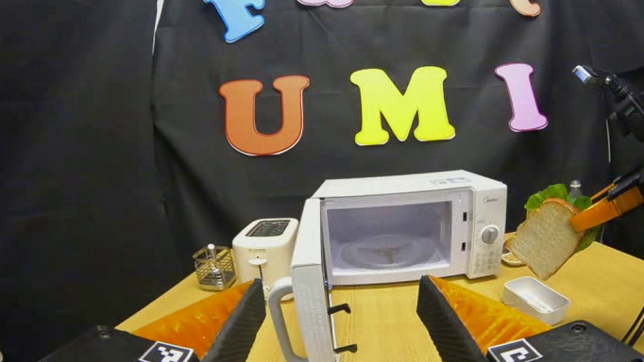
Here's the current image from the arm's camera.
What's the camera depth reading for pixel 466,192? A rough figure will do.
55 centimetres
How much distance separates the camera from pixel 470,197? A rough figure will do.
54 centimetres
does pixel 276,148 sit further than 66 centimetres away from the lens
Return a boolean.
true
Checking: how far is pixel 232,211 from my camera right now? A rough figure will do.
98 centimetres
